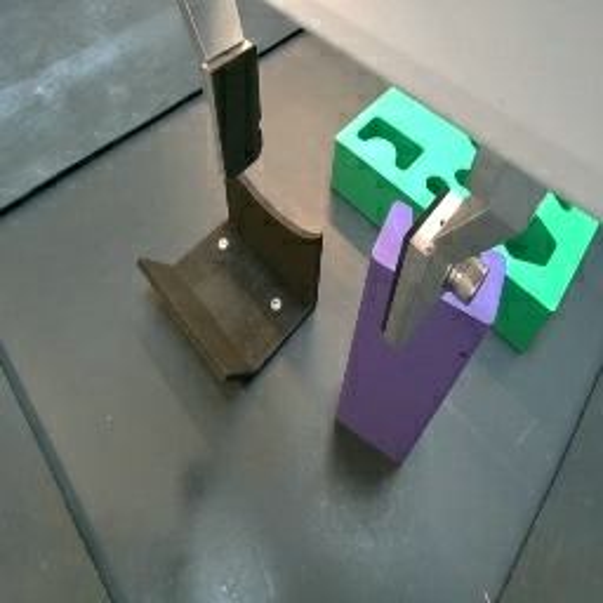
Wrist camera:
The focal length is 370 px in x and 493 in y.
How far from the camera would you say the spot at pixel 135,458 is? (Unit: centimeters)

about 28.0 cm

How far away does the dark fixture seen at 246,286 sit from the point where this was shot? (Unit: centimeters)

about 34.4 cm

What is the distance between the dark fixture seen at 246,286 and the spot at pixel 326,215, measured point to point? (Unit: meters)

about 0.112 m

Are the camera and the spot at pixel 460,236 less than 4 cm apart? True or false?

false

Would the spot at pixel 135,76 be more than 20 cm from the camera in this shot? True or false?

true

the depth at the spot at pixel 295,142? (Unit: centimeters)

about 44.9 cm

